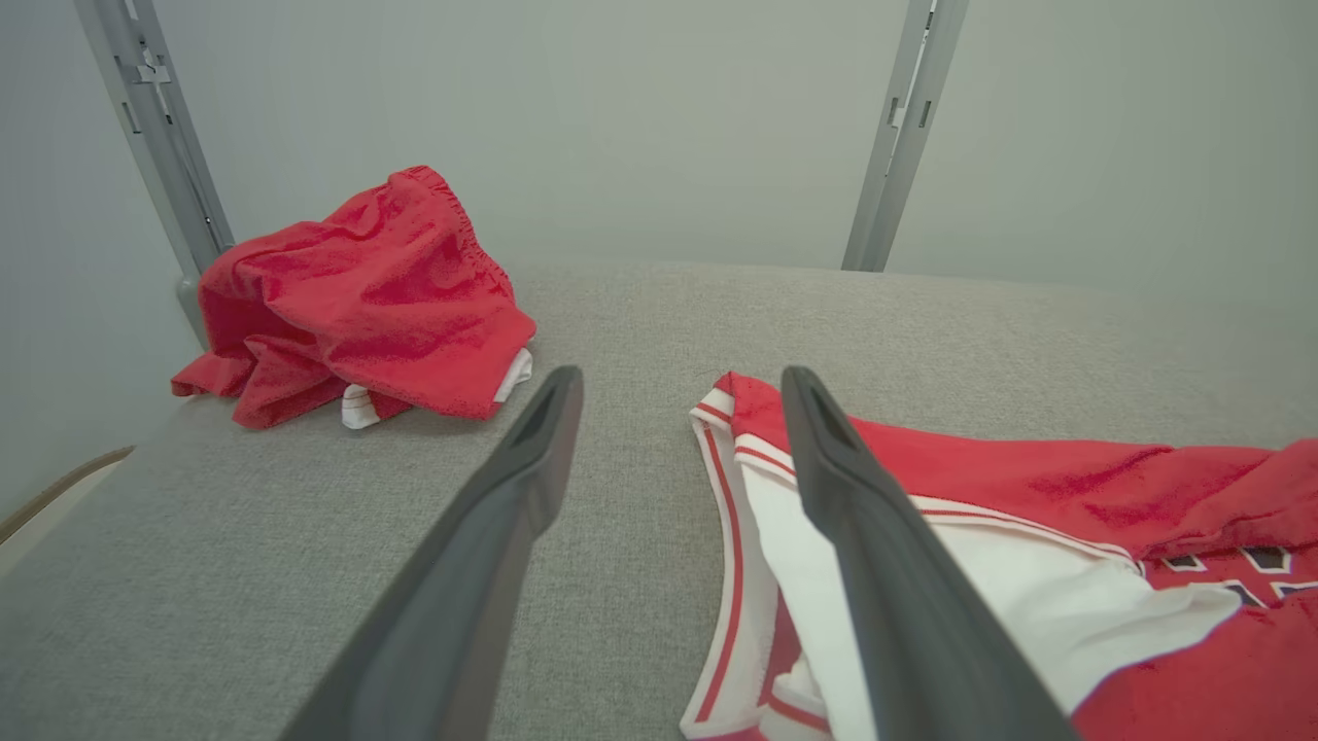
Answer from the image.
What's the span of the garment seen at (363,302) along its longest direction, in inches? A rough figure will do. around 7 in
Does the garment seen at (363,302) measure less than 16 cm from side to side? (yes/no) Yes
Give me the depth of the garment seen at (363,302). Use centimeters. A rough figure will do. That's 24 cm.
